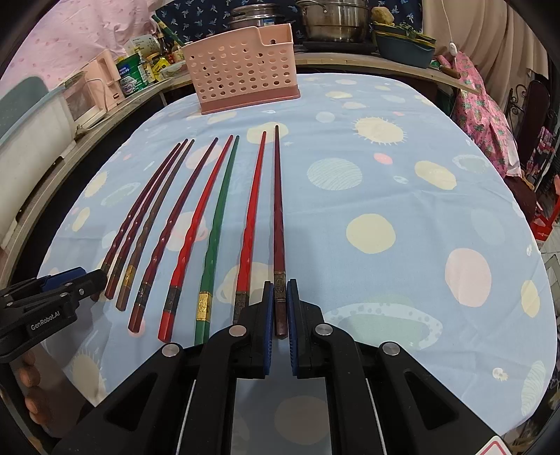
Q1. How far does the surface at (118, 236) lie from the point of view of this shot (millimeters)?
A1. 182 mm

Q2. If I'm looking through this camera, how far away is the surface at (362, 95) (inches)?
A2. 12.1 in

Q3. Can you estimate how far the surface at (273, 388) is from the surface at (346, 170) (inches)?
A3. 7.1 in

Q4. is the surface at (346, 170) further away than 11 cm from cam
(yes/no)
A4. yes

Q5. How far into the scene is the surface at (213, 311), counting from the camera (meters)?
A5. 0.126 m

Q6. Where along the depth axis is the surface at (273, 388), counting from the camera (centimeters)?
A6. 9.5 cm

